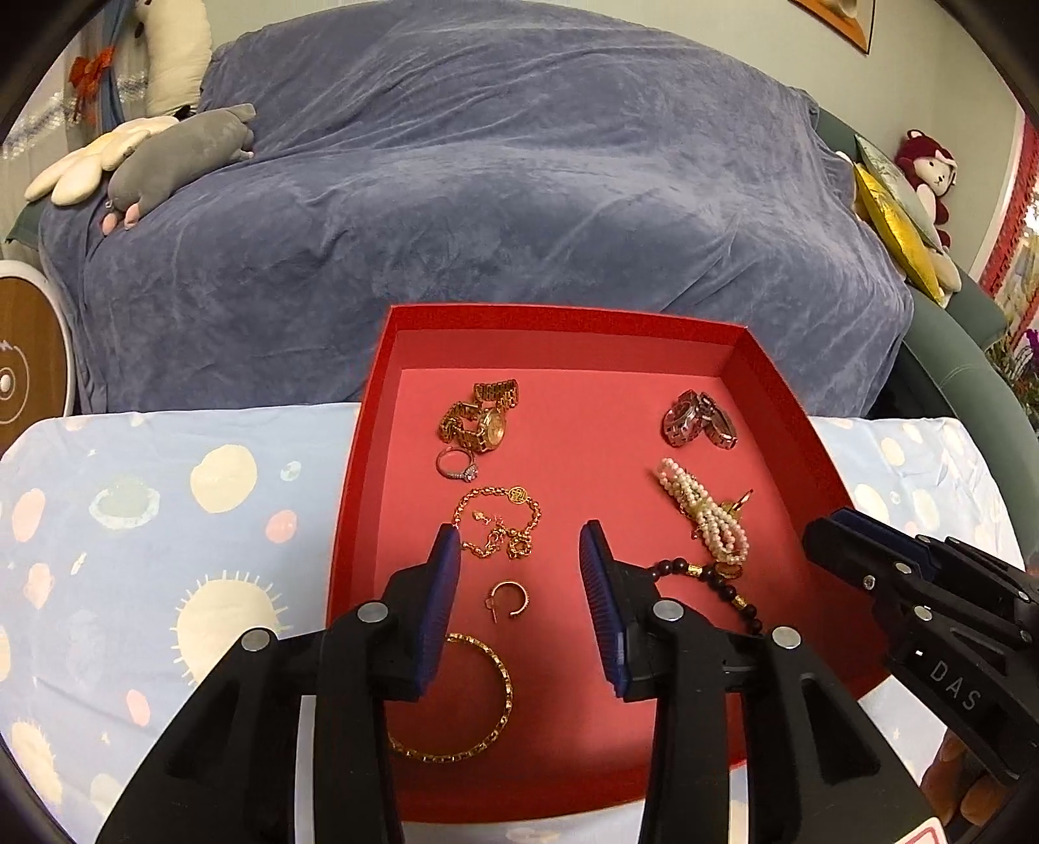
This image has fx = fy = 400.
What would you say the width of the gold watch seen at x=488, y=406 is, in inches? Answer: Approximately 1.2 in
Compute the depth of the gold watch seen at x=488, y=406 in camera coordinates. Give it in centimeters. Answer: Approximately 22.9 cm
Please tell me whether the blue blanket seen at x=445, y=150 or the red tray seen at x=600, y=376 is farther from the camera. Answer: The blue blanket
